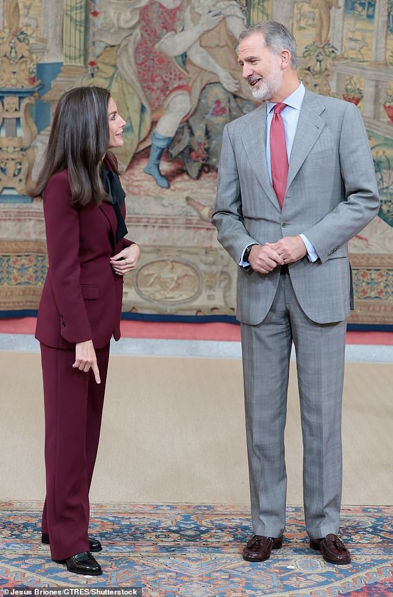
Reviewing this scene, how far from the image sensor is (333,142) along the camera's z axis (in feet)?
22.1

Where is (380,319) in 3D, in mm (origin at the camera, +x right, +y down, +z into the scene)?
(1737, 196, 15414)

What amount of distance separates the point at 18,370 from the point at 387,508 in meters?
5.86

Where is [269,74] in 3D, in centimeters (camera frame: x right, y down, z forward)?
(31, -94, 682)

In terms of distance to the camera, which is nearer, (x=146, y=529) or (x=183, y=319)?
(x=146, y=529)

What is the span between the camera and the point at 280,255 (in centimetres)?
666

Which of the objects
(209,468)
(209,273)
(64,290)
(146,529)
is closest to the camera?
(64,290)

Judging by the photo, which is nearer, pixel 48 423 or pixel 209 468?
pixel 48 423

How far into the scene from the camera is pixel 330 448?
7.00 meters

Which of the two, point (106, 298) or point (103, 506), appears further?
point (103, 506)

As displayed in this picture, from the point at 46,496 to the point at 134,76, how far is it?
8879 mm

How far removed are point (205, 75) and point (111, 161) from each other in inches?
324

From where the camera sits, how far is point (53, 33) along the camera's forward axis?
1487 cm

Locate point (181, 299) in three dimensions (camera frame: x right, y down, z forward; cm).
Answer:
(-14, 1, 1552)

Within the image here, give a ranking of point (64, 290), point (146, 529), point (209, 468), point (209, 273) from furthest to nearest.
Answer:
point (209, 273) > point (209, 468) > point (146, 529) > point (64, 290)

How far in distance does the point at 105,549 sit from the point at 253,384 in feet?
3.21

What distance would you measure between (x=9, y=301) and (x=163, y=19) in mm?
2972

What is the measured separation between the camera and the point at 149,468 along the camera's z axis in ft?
31.3

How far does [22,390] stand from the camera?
41.2ft

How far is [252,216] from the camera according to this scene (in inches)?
277

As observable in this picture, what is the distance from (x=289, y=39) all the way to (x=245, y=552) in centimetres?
220

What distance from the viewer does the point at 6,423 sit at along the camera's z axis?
1095 centimetres

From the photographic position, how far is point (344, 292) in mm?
6930
